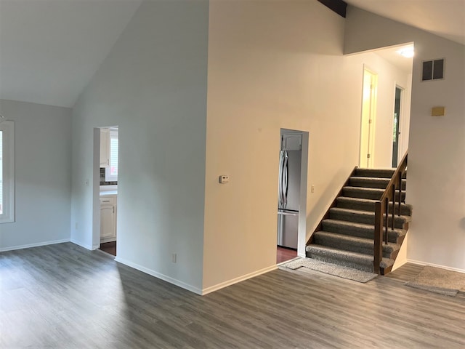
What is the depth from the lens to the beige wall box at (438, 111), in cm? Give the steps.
Edges: (431, 111), (444, 111)
True size across the line of sight ≈ 19.8 cm
Size in the image = 444 − 431 = 13 px
Focal length ≈ 340 px
Distance = focal length × true size / size in the image = 340 × 19.8 / 13 = 517.8 cm
